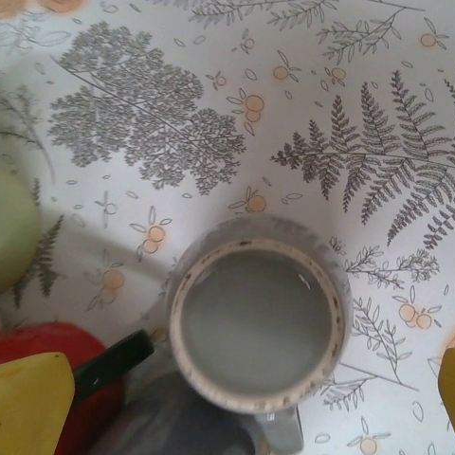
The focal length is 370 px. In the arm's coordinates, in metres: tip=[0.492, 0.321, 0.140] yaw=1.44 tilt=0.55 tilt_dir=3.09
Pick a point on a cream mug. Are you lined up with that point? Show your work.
Cream mug: at (260, 298)
Where the gripper would land: (258, 351)
Gap right in the image ≈ 0.001 m
Gap up in the image ≈ 0.016 m
Image right, in the arm's axes = (cos(yaw), sin(yaw)) = (cos(1.44), sin(1.44)) = (0.130, 0.991)
Image up, in the arm's axes = (-sin(yaw), cos(yaw)) = (-0.991, 0.130)
Move = gap right × image right + gap up × image up = 0.001 × (0.130, 0.991) + 0.016 × (-0.991, 0.130) = (-0.016, 0.003) m
Target = tip + move = (0.492, 0.321) + (-0.016, 0.003) = (0.476, 0.324) m
Distance to move = √((-0.016)² + 0.003²) = 0.016 m
Lined up (within 0.02 m)? 0.016 < 0.02, so yes
